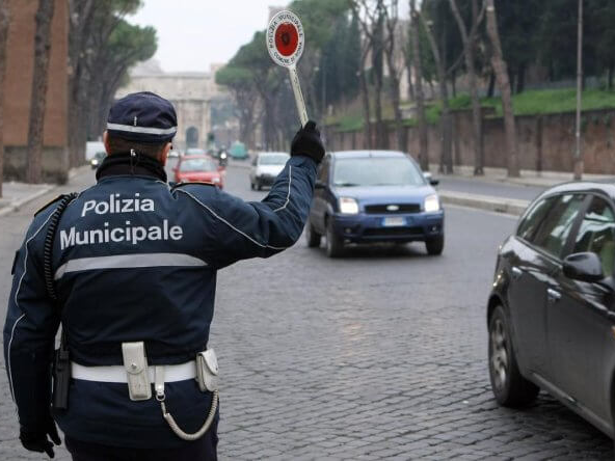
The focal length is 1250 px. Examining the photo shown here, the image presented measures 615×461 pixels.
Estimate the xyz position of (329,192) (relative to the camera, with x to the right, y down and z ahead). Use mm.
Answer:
(338, -573, 18904)

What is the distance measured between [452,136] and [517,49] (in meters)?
6.55

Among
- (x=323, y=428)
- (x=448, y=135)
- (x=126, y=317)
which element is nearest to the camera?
(x=126, y=317)

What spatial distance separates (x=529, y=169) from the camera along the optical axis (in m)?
60.7

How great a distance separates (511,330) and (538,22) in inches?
2488

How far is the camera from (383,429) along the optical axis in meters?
7.06

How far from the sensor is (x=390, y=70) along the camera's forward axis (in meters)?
68.5

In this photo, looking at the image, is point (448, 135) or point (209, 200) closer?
point (209, 200)

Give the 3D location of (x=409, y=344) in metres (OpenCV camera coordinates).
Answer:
(0.83, 0.93, 10.20)

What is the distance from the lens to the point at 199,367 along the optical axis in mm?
3357

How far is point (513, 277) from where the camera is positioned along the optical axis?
7.46 m

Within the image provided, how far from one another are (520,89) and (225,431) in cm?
7172

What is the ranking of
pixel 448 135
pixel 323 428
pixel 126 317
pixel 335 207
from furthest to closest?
pixel 448 135 → pixel 335 207 → pixel 323 428 → pixel 126 317

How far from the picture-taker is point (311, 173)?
12.4 feet

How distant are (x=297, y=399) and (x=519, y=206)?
67.8 ft

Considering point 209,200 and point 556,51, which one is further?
point 556,51

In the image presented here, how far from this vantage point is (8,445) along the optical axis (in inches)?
265

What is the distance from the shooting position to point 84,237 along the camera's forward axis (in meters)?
3.34

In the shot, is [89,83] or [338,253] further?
[89,83]

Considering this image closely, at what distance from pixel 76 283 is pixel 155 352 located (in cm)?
29

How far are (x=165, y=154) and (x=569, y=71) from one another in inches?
2709

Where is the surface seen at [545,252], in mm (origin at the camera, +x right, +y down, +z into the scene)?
(1356, 127, 7104)

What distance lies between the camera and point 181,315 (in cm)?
333
